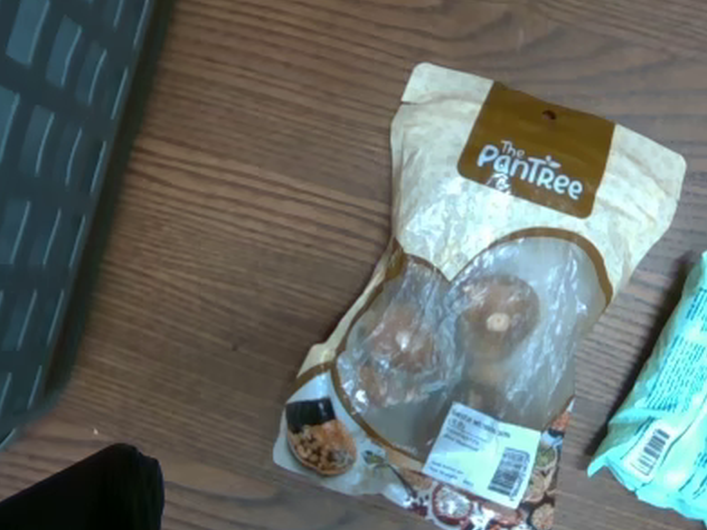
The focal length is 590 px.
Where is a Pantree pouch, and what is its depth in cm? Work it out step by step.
Location: (534, 190)
Endpoints: (402, 506), (556, 106)
Size in pixels = sqrt((556 - 402)**2 + (506 - 106)**2) = 429 px
Actual size ~ 21.7 cm
Depth = focal length * actual size / size in pixels = 590 * 21.7 / 429 = 29.8 cm
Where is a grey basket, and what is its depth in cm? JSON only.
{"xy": [4, 42], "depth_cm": 19.1}
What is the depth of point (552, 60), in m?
0.321
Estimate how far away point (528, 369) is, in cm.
27.8
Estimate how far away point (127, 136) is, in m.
0.314
